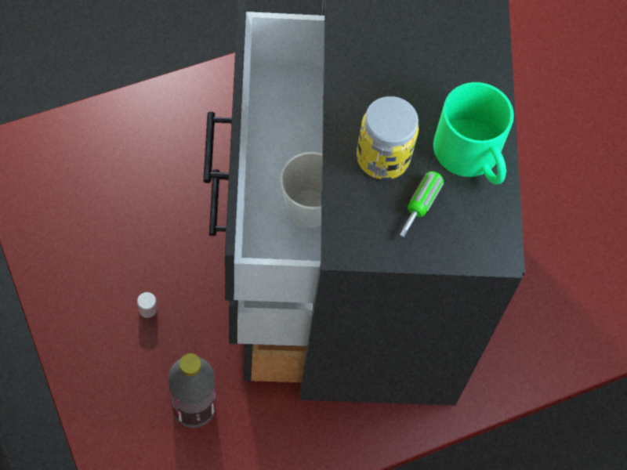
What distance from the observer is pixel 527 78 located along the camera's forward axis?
2298mm

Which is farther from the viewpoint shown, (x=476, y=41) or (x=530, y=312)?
(x=530, y=312)

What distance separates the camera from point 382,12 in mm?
1717

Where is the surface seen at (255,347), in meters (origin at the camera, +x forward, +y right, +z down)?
(1.903, -0.087, 0.168)

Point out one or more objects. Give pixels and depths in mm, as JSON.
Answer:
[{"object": "cup", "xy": [303, 189], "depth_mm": 1771}, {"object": "screwdriver", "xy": [423, 198], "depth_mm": 1573}]

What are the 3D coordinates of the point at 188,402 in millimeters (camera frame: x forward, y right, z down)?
(1868, -184, 246)

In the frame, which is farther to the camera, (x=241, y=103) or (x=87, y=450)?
(x=87, y=450)

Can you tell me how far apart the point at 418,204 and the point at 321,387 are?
0.486 m

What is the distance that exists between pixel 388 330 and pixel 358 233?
209mm

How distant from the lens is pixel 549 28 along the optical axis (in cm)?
234.8

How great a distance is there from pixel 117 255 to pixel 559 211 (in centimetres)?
75.6

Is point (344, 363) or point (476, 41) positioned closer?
point (476, 41)

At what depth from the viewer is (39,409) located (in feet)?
8.993

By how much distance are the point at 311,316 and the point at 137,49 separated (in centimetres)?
156.7

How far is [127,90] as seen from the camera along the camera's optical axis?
7.342 feet

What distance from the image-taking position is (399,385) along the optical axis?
1.938 m

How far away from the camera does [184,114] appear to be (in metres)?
2.224

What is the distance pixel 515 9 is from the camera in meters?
2.361
